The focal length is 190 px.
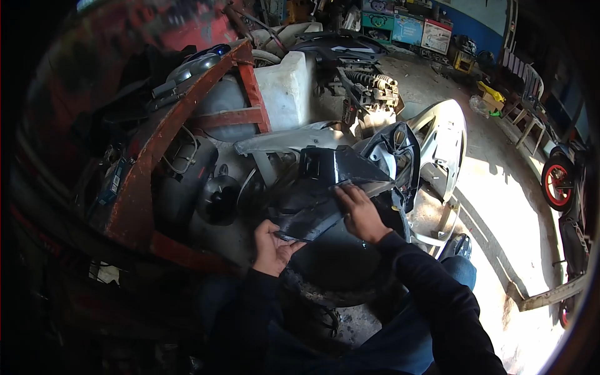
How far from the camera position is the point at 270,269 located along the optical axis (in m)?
0.33

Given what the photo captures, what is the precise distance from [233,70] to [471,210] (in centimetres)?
149.2

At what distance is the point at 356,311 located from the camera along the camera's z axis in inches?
26.35

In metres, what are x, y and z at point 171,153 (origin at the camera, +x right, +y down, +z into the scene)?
(-0.593, -0.181, 0.700)

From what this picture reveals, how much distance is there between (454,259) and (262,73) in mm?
989

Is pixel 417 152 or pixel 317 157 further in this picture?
pixel 417 152

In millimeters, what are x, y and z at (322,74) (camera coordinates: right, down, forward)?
(148, -950, 1319)

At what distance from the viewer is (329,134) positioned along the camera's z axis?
35.21 inches

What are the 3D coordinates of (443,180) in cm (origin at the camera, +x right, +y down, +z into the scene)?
(81.0, -7.5, 90.1)

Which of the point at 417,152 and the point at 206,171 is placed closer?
the point at 417,152

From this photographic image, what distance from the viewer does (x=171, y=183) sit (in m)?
0.71

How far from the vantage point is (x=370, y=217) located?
1.319 feet

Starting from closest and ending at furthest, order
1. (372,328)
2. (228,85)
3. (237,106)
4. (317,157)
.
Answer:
1. (317,157)
2. (372,328)
3. (228,85)
4. (237,106)

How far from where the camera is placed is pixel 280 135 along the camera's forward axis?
2.653 ft

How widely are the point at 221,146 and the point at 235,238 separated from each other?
0.63 metres

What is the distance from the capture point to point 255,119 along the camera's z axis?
906 millimetres

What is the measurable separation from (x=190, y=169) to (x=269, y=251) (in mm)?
657

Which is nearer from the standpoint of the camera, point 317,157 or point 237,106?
point 317,157

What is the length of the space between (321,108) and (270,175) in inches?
30.24

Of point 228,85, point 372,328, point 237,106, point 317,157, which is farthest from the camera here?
point 237,106

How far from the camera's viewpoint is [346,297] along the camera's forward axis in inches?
21.06

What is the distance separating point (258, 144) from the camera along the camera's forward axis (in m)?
0.78

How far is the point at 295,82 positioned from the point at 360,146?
0.42 meters
